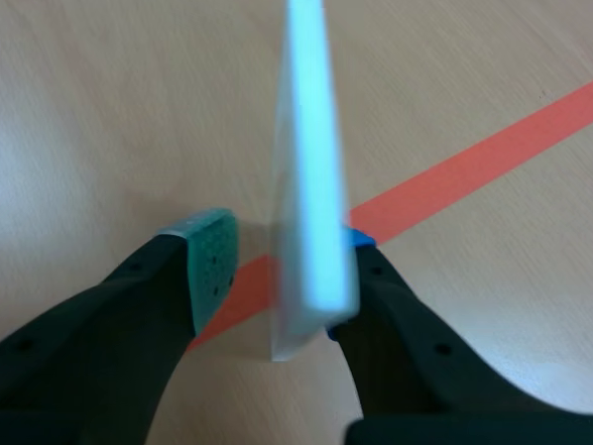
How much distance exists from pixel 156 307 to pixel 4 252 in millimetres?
114

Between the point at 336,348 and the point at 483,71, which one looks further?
the point at 483,71

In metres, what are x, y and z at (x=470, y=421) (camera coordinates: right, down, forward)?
(0.021, 0.024, 0.047)

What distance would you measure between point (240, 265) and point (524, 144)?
15.5cm

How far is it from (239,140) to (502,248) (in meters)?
0.131

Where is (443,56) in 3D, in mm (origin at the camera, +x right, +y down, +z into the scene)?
(83, -94, 218)

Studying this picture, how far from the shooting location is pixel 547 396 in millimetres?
151

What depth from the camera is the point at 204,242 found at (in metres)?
0.116

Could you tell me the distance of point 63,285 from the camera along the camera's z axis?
16.1 cm

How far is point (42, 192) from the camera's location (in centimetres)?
17.6

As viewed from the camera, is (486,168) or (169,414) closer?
(169,414)

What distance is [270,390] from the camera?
5.84 inches

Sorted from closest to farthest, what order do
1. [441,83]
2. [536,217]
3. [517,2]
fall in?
[536,217] → [441,83] → [517,2]

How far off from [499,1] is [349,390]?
245 millimetres

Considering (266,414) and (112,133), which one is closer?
(266,414)

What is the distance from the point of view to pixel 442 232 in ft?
0.578

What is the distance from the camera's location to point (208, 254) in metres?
0.120

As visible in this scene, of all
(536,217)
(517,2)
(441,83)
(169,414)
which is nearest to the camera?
(169,414)

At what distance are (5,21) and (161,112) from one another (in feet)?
0.355

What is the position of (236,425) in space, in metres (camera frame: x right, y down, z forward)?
(-0.022, 0.073, 0.143)

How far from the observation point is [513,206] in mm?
183

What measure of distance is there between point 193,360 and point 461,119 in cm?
17.1

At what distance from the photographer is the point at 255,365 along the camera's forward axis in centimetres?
15.1
